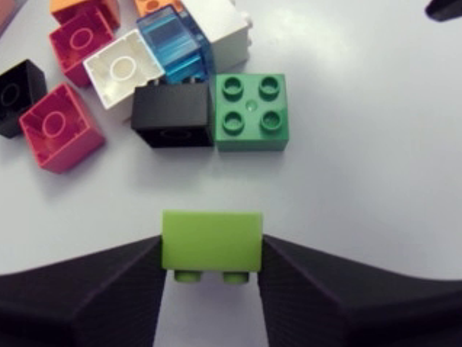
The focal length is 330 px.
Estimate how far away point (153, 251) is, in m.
0.091
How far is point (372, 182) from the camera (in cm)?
14.7
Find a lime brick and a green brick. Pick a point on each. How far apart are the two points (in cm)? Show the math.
Lime brick: pixel (212, 235), depth ≈ 10.3 cm
Green brick: pixel (250, 112), depth ≈ 14.0 cm
Offset across the image ≈ 4.7 cm
Depth offset = 14.0 - 10.3 = 3.7 cm
Straight-line distance = √(offset across the image² + depth offset²) = √(4.7² + 3.7²) = 6.0 cm
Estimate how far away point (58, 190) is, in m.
0.160
